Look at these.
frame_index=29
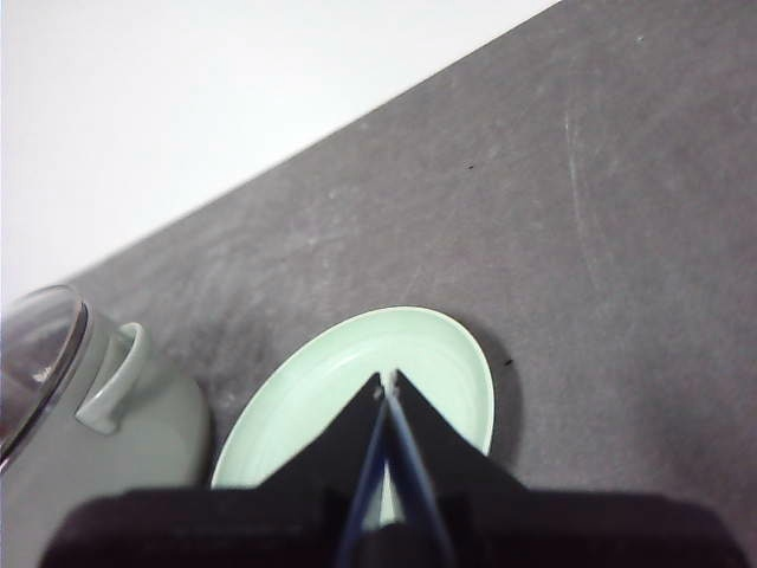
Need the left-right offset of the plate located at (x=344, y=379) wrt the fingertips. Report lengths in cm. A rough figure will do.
left: 3 cm

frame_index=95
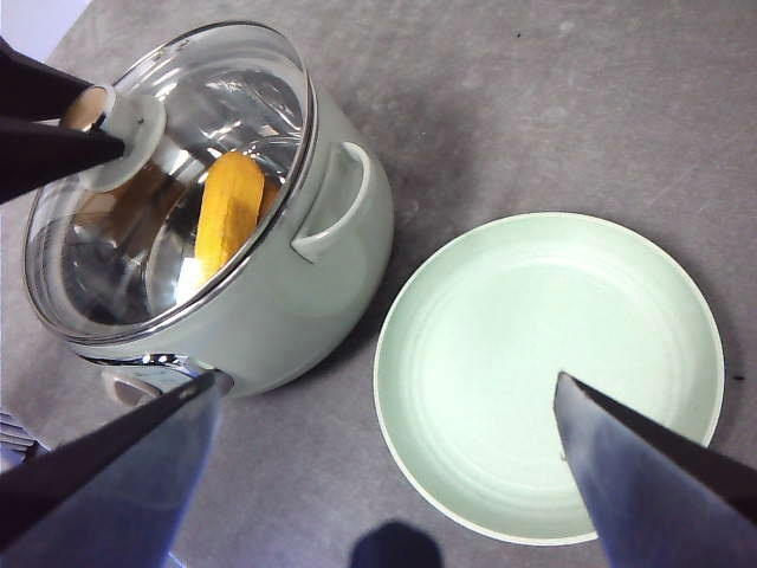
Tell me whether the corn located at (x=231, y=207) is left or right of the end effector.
left

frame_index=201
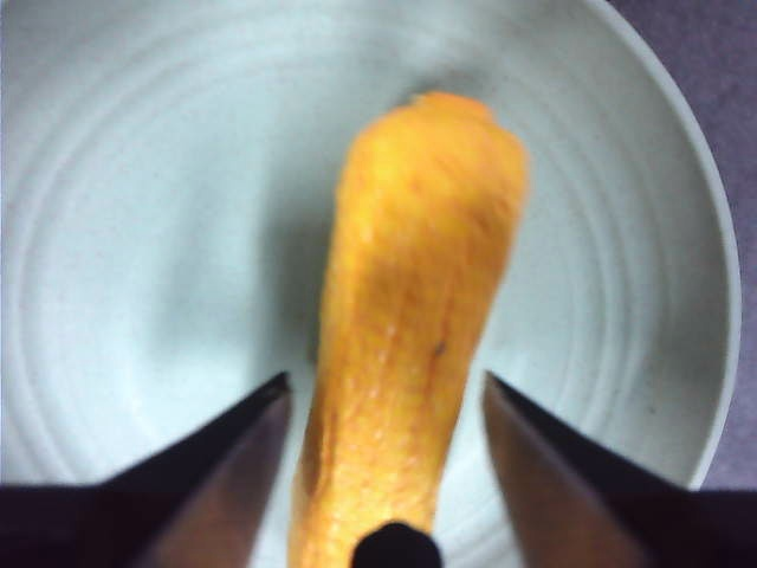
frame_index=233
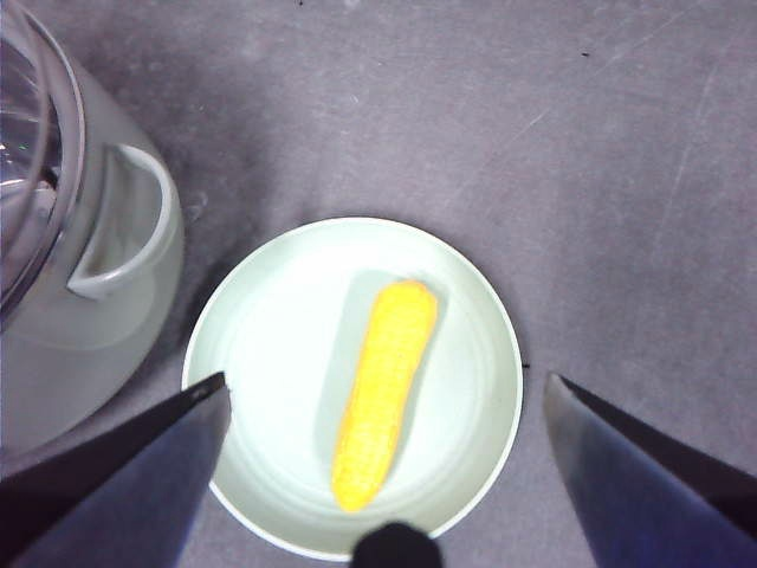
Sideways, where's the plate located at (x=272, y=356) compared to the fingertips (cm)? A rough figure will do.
left: 7 cm

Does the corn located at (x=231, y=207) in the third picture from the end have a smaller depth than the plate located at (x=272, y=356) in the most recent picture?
no

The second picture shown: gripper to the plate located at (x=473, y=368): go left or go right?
right

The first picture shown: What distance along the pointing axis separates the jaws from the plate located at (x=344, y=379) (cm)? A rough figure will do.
roughly 22 cm

